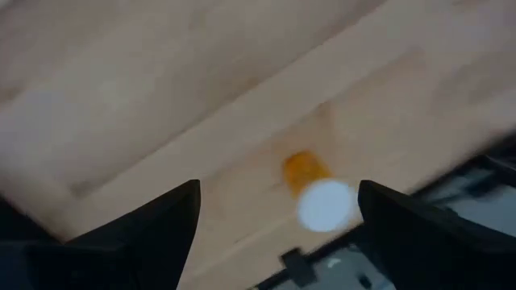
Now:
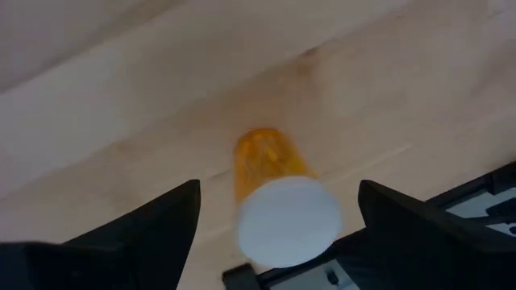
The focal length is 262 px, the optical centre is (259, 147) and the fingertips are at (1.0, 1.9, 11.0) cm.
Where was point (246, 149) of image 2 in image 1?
[291, 166]
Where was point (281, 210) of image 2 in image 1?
[320, 198]
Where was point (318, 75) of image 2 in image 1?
[332, 117]
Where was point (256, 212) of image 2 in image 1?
[307, 200]
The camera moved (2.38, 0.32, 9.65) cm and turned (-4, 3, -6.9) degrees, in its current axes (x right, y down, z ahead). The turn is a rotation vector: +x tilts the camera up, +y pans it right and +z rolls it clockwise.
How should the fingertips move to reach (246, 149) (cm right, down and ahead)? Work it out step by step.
In image 1: (291, 166)
Lens distortion: small
With the camera's turn undone = (291, 166) rotated by (4, -3, 6.9) degrees = (276, 151)
Disparity in x = 276 - 246 = 30 px
Pixels from centre = 276 - 259 = 17 px
Depth = (focal length · move right - pixels from centre · move ahead) / disparity = (262 · 2.38 - 17 · 9.65) / 30 = (623.56 - 164.05) / 30 = 459.51 / 30 = 15.3 cm
Right of the camera = (x - centre x) · depth / focal length = (246 - 259) · 15.3 / 262 = -0.8 cm
Down from the camera = (y - centre y) · depth / focal length = (149 - 147) · 15.3 / 262 = 0.1 cm
From the fingertips = (right, down, depth) - fingertips = (-0.8, 0.1, 15.3) - (1.0, 1.9, 11.0) = (-1.8, -1.8, 4.3) cm
Would the fingertips close on that exact spot? no
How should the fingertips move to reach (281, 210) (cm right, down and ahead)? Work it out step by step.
In image 1: (320, 198)
Lens distortion: small
With the camera's turn undone = (320, 198) rotated by (4, -3, 6.9) degrees = (300, 185)
Disparity in y = 185 - 210 = -25 px
Pixels from centre = 185 - 147 = 38 px
Depth = (focal length · move down - pixels from centre · move ahead) / disparity = (262 · 0.32 - 38 · 9.65) / (-25) = (83.84 - 366.7) / (-25) = -282.86 / (-25) = 11.3 cm
Right of the camera = (x - centre x) · depth / focal length = (281 - 259) · 11.3 / 262 = 0.9 cm
Down from the camera = (y - centre y) · depth / focal length = (210 - 147) · 11.3 / 262 = 2.7 cm
From the fingertips = (right, down, depth) - fingertips = (0.9, 2.7, 11.3) - (1.0, 1.9, 11.0) = (-0.1, 0.8, 0.3) cm
Would the fingertips close on that exact spot? yes
